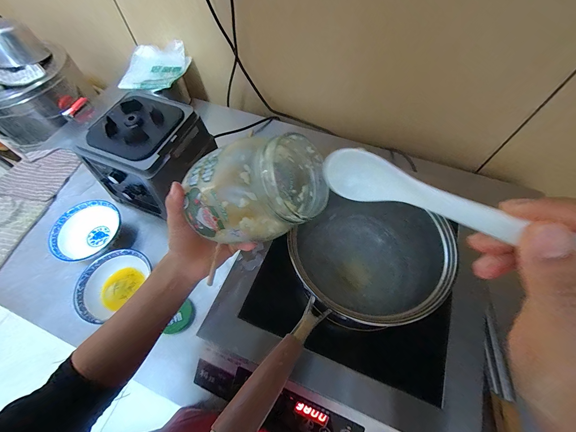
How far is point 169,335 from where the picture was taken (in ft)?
1.780

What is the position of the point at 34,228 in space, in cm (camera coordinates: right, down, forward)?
(-65.9, 3.3, 65.6)

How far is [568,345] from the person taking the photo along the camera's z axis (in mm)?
97

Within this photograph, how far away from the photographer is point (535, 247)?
102mm

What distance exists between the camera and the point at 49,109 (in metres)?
0.838

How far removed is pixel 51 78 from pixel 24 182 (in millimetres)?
348

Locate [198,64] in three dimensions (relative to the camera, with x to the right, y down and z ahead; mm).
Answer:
(-329, -562, 933)

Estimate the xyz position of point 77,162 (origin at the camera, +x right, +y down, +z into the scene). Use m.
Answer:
(-0.633, -0.162, 0.759)

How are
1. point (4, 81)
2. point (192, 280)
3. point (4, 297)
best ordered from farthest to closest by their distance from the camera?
point (4, 81), point (4, 297), point (192, 280)

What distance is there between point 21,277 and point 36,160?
1.240 feet

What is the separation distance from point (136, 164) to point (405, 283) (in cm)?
57.3

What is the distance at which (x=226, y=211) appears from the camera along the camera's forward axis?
221 mm

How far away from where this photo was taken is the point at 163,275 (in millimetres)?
299

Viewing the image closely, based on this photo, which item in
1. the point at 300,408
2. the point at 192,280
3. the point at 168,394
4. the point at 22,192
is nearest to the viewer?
the point at 192,280

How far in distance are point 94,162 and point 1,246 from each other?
361mm

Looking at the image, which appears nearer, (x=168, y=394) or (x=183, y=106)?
(x=168, y=394)

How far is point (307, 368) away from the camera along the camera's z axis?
50.9cm

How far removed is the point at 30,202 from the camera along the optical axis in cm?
70.0

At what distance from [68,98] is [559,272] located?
4.002 ft

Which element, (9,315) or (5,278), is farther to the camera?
(9,315)

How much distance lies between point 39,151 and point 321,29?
956 mm

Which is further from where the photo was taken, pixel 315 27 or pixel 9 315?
pixel 9 315

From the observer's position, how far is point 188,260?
0.298 metres
